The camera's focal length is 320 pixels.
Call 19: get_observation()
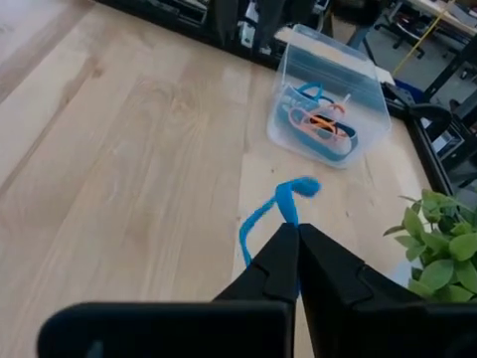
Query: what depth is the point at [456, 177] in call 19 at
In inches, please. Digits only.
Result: 69.6
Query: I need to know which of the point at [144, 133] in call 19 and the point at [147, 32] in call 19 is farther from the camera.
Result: point at [147, 32] in call 19
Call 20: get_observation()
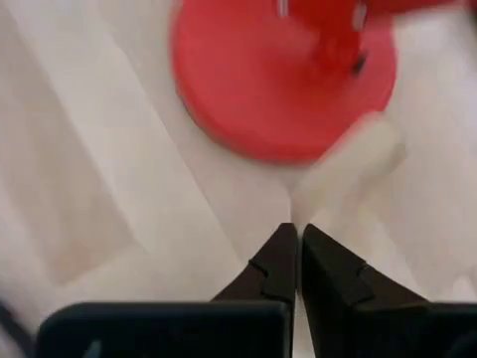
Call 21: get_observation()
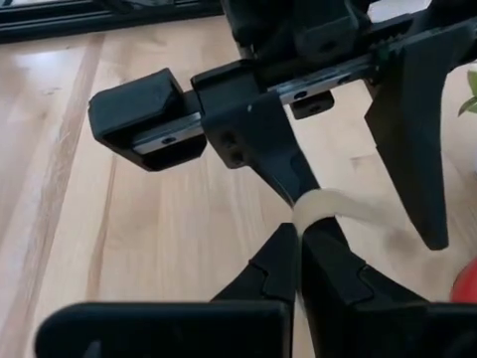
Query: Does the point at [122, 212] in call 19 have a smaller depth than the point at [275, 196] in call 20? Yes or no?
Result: No.
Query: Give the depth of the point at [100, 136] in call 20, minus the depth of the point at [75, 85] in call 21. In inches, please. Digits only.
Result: -8.9
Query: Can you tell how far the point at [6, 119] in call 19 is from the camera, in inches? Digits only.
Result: 11.8
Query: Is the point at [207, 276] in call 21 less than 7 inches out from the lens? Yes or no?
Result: No.
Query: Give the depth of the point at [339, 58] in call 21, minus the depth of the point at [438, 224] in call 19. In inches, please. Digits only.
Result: -5.4
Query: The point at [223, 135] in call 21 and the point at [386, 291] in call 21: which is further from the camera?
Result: point at [223, 135] in call 21
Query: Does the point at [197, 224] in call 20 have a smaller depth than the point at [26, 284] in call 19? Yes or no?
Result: Yes.
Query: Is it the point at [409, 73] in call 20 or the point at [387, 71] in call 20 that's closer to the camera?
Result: point at [387, 71] in call 20
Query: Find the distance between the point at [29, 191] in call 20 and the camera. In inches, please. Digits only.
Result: 7.4
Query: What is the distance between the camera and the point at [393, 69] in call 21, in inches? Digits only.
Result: 4.7
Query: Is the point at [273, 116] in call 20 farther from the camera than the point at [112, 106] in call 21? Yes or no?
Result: Yes.
